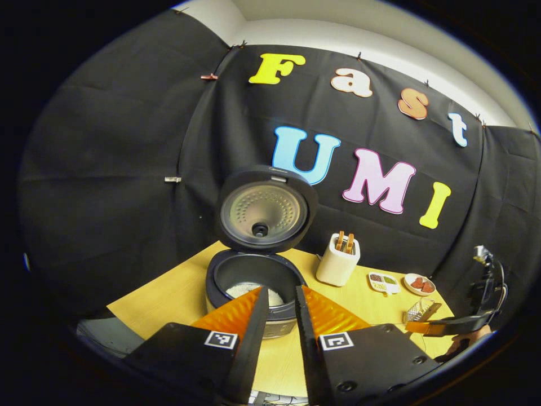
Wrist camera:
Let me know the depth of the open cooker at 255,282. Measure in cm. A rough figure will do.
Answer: Approximately 45 cm.
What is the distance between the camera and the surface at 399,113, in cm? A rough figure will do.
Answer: About 69 cm from the camera.
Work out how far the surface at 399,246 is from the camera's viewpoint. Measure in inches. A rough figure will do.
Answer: Around 31 in.
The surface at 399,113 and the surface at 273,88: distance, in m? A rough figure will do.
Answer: Straight line: 0.73 m.
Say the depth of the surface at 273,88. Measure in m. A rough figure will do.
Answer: It's about 0.83 m away.
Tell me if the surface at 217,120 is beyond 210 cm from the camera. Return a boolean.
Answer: False
